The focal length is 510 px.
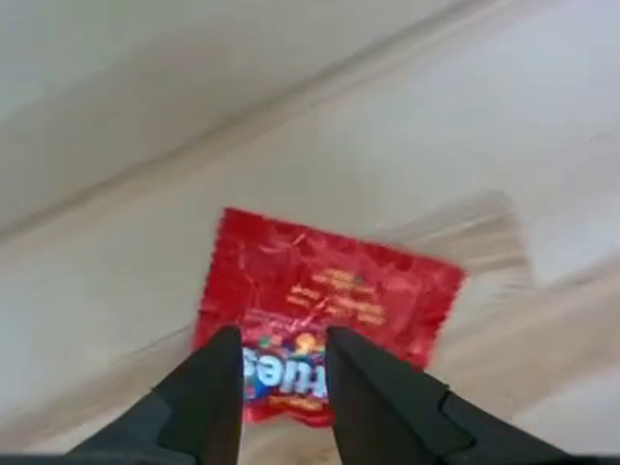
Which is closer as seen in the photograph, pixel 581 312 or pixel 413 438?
pixel 413 438

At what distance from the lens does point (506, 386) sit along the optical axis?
198 mm

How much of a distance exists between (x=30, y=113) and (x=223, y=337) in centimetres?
10.3

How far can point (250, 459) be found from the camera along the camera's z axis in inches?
7.26

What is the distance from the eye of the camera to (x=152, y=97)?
6.07 inches

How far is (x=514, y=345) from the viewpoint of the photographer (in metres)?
0.195

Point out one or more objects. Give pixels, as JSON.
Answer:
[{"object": "bright red squarish packet", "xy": [329, 320]}]

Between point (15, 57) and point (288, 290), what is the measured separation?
11.2 cm

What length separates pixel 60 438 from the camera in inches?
6.65

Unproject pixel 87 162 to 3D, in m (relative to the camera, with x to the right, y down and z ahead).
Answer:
(-0.070, -0.022, 0.154)

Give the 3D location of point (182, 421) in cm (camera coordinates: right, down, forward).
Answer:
(-1.6, 2.4, 6.3)

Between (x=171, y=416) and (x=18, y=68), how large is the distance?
12.9 cm

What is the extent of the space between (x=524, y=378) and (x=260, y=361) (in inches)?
3.92

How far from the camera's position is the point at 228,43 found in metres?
0.156

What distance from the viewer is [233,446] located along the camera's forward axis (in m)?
0.085

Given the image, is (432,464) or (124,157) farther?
(124,157)

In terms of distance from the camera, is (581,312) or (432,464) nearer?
(432,464)

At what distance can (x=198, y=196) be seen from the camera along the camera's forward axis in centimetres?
16.3
